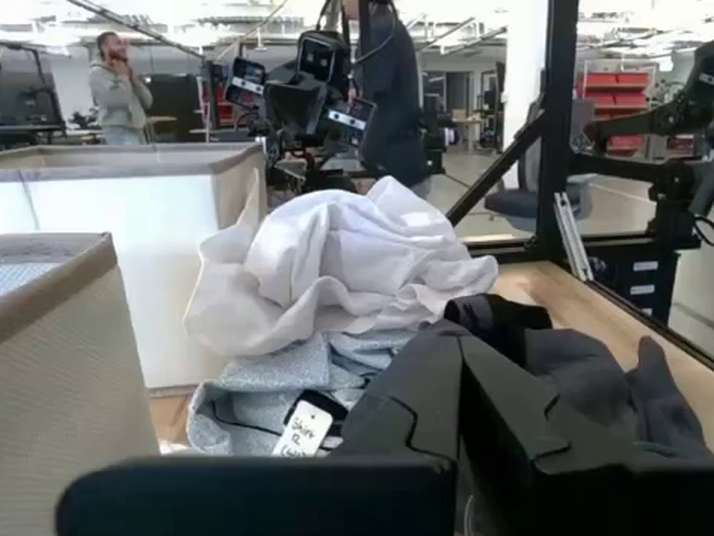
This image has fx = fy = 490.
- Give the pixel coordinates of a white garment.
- (338, 257)
